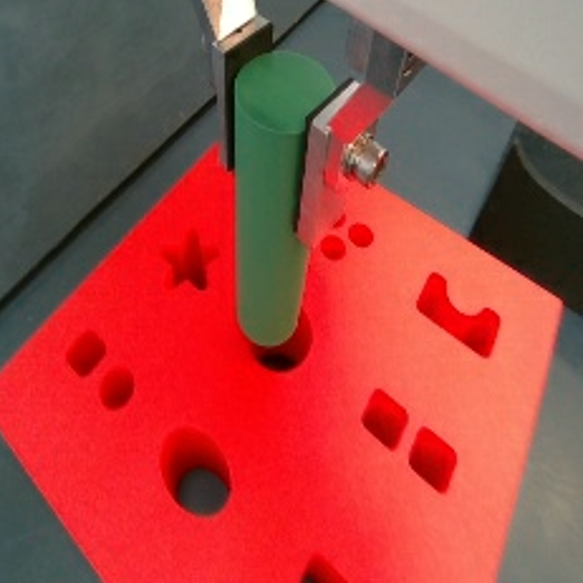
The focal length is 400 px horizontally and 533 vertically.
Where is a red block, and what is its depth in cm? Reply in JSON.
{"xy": [392, 437], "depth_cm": 20.7}
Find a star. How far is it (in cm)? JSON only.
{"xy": [190, 261], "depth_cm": 26.0}
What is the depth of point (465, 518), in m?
0.172
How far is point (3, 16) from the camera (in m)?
0.286
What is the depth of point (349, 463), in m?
0.183
